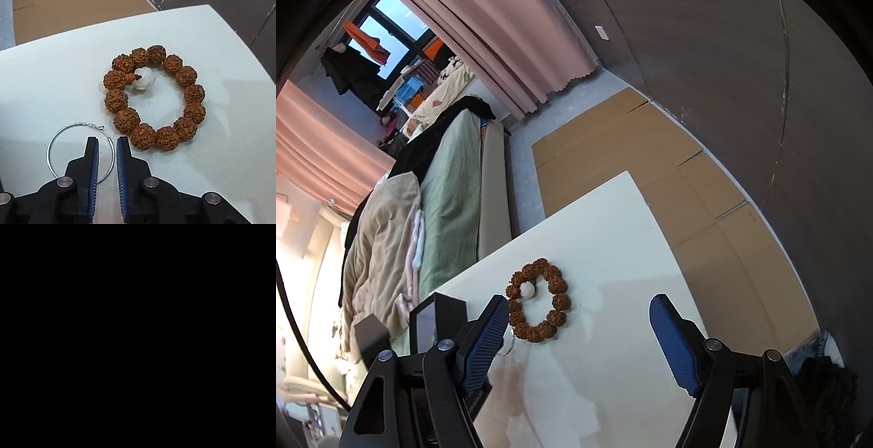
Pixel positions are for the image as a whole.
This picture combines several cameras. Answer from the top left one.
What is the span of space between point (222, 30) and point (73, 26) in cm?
72.5

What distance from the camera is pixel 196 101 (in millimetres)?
166

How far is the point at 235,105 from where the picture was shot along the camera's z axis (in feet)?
0.606

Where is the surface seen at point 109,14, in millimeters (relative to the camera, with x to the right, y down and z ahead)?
(-120, -449, 846)

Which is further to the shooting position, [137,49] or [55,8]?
[55,8]

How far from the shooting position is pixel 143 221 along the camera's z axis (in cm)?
7.1

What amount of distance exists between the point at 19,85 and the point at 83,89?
5.9 cm

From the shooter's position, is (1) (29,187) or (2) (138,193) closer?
(2) (138,193)

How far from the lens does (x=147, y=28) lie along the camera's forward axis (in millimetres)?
209

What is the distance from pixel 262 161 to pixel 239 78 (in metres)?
0.092

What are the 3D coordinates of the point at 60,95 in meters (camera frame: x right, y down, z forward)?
(-0.064, -0.013, 0.160)

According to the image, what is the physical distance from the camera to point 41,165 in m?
0.134

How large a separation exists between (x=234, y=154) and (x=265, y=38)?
0.505 m

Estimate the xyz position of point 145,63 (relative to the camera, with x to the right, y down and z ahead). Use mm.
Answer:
(7, -42, 173)

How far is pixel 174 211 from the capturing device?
0.217 feet

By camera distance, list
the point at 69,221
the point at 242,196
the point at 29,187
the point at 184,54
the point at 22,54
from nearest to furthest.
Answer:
the point at 69,221
the point at 29,187
the point at 242,196
the point at 22,54
the point at 184,54

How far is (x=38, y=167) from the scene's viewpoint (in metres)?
0.133

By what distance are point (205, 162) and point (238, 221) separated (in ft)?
0.322

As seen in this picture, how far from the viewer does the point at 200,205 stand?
73 millimetres

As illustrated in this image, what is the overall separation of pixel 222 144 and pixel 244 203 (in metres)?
0.058

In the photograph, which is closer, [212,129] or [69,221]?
[69,221]

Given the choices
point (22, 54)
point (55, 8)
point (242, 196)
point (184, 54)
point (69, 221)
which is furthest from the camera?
point (55, 8)

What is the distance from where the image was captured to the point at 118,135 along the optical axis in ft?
0.511
